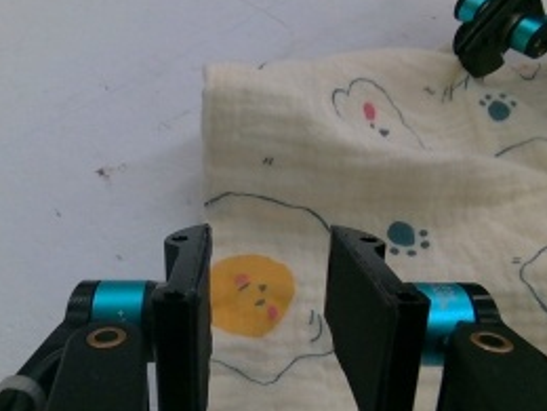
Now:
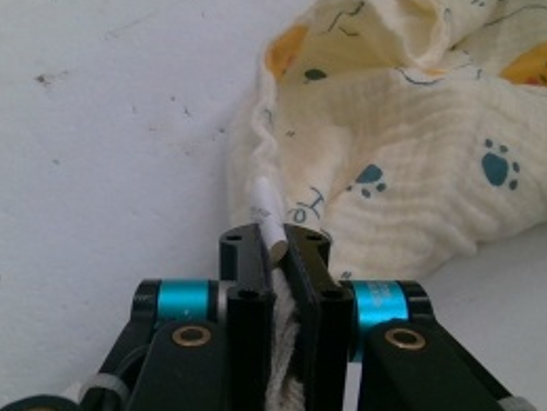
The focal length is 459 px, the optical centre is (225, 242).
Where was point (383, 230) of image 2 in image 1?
hidden
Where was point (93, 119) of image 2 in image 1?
[151, 211]
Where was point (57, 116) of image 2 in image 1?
[118, 210]
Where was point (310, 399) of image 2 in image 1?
on the gripper
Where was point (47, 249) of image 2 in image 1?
hidden
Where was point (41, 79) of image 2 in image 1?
[101, 171]
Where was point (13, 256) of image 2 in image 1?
hidden
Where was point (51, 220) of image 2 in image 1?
hidden
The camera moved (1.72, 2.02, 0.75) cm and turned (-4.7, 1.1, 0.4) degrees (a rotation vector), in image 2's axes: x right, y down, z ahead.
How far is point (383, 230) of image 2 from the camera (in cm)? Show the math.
Match in image 1: hidden, so can't triangulate
Depth ~ 14.5 cm
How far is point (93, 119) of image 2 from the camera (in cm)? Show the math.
Match in image 1: (151, 211)
Lens distortion: small
Corrected for the turn = (151, 211) rotated by (4.7, -1.1, -0.4) degrees = (141, 173)
Parallax in y = 173 - 119 = 54 px
Pixels from centre = 173 - 242 = -69 px
Depth = (focal length * move down - pixels from centre * move ahead) / parallax = (459 * 2.02 - (-69) * 0.75) / 54 = (927.18 - (-51.75)) / 54 = 978.93 / 54 = 18.1 cm
